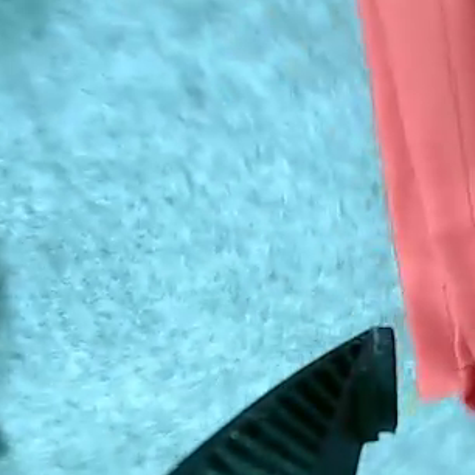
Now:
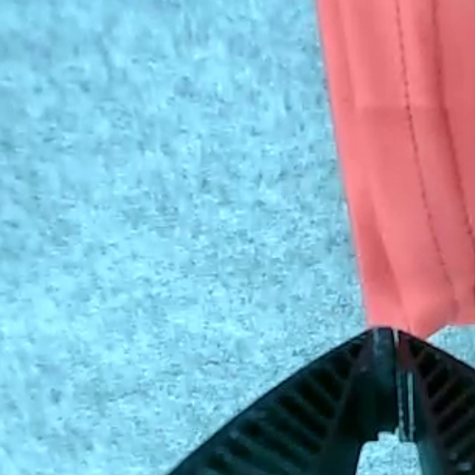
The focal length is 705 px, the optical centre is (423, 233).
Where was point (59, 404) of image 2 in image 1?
[143, 466]
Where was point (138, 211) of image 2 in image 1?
[216, 301]
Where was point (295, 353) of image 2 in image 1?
hidden
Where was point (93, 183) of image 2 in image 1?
[177, 279]
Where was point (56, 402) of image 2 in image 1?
[140, 464]
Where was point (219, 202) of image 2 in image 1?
[284, 290]
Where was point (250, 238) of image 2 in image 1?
[311, 319]
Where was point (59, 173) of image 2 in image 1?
[148, 272]
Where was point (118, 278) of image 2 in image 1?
[197, 357]
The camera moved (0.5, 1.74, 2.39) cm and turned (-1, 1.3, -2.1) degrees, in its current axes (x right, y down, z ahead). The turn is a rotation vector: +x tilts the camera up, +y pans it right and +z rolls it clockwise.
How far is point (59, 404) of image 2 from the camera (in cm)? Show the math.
Same point in image 1: (143, 466)
Lens distortion: small
With the camera's turn undone = (143, 466) rotated by (1, -1.3, 2.1) degrees = (118, 444)
Disparity in x = 118 - 59 = 59 px
Pixels from centre = 118 - 423 = -305 px
Depth = (focal length * move right - pixels from centre * move ahead) / disparity = (705 * 0.5 - (-305) * 2.39) / 59 = (352.5 - (-728.95)) / 59 = 1081.45 / 59 = 18.3 cm
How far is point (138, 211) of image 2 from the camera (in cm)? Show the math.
Same point in image 1: (216, 301)
Lens distortion: small
With the camera's turn undone = (216, 301) rotated by (1, -1.3, 2.1) degrees = (197, 281)
Disparity in y = 281 - 211 = 70 px
Pixels from centre = 281 - 233 = 48 px
Depth = (focal length * move down - pixels from centre * move ahead) / disparity = (705 * 1.74 - 48 * 2.39) / 70 = (1226.7 - 114.72) / 70 = 1111.98 / 70 = 15.9 cm
